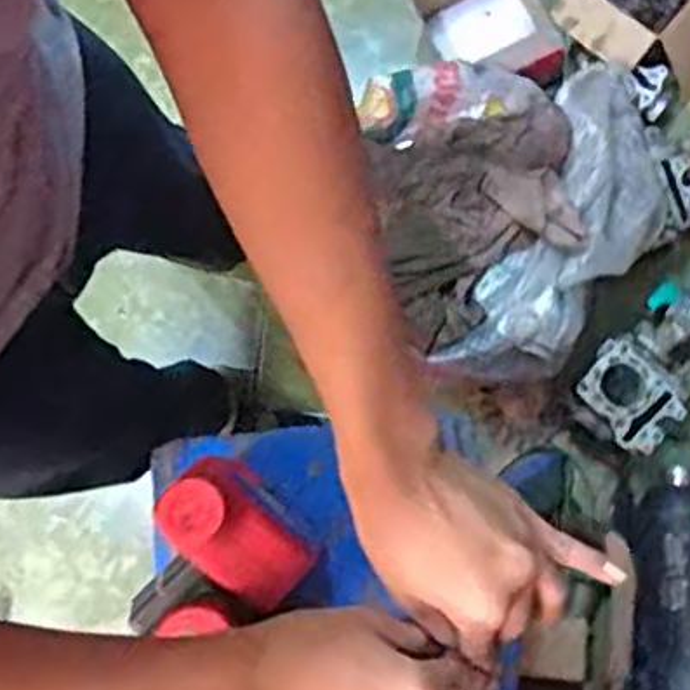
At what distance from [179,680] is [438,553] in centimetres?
13.1

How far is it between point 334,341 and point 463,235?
721 mm

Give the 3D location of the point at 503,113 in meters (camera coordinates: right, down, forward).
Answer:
(0.201, -0.292, 1.184)

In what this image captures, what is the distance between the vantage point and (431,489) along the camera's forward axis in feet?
1.603

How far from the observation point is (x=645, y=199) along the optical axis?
121.6cm

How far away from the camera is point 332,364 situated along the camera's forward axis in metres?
0.469

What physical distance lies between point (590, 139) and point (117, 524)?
2.641 feet

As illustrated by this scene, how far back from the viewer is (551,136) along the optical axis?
118.0cm

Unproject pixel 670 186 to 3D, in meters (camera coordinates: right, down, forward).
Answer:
(0.432, -0.210, 1.229)

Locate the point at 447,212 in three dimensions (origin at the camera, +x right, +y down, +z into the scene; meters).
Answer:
(0.128, -0.163, 1.170)

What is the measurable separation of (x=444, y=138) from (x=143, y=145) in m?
0.394

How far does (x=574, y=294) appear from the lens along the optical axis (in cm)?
114.2

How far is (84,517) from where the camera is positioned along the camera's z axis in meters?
1.362

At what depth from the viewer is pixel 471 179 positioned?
1.160 meters

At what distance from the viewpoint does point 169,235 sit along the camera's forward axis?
1.012 meters

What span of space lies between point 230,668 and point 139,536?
93.8 centimetres

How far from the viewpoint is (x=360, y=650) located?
0.481 metres

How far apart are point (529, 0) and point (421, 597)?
103.0cm
